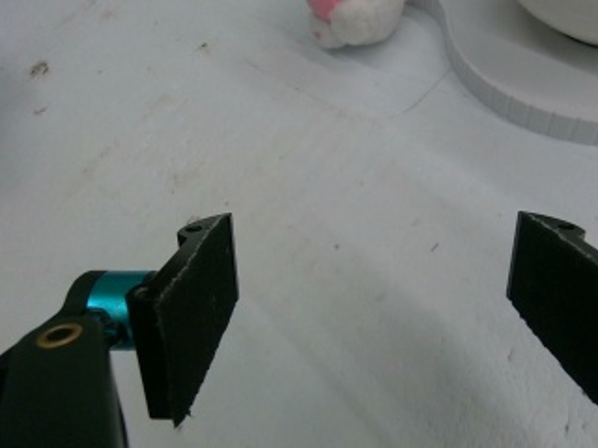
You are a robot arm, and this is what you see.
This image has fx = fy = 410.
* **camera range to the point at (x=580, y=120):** 16.6 cm.
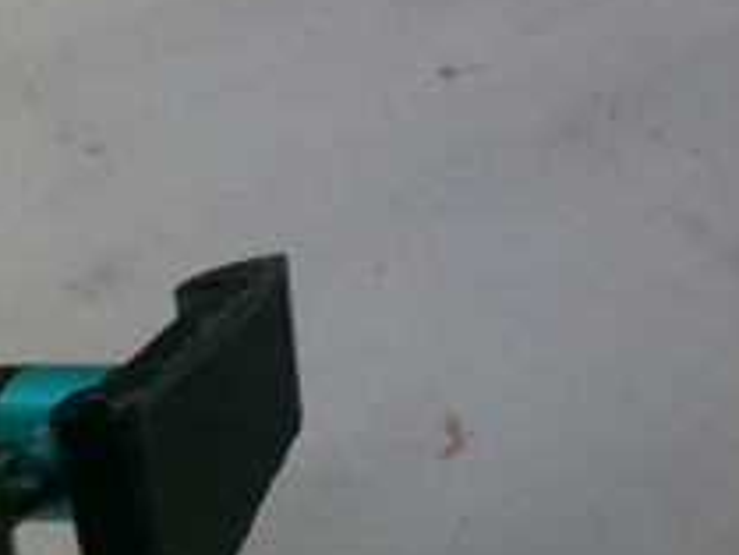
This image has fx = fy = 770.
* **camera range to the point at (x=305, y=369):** 19.5 cm.
